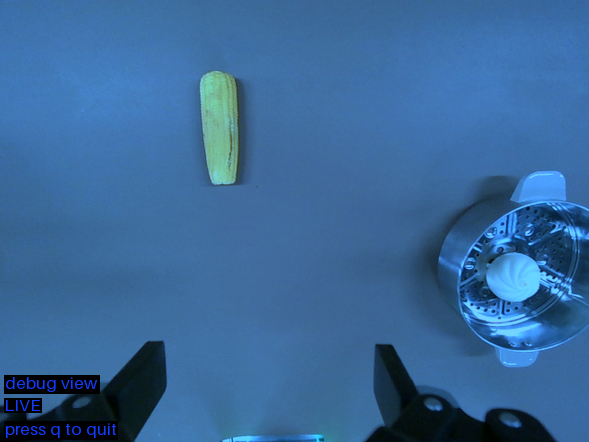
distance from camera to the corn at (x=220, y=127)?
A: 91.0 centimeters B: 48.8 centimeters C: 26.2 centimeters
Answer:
B
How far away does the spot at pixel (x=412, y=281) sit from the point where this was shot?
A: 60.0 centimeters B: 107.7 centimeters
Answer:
A
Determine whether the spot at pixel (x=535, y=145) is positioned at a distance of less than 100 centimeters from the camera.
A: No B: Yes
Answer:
B
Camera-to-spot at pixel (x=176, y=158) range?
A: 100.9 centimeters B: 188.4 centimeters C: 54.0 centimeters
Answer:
C
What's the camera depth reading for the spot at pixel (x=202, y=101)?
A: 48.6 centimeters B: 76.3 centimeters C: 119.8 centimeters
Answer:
A
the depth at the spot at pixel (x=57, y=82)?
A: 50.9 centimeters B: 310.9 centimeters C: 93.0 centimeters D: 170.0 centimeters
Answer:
A
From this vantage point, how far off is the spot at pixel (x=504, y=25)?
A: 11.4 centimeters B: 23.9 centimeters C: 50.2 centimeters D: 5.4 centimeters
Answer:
C
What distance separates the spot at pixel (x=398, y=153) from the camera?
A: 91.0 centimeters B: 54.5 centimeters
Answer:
B
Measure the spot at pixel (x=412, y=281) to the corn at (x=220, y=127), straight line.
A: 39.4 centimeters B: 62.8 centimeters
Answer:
A
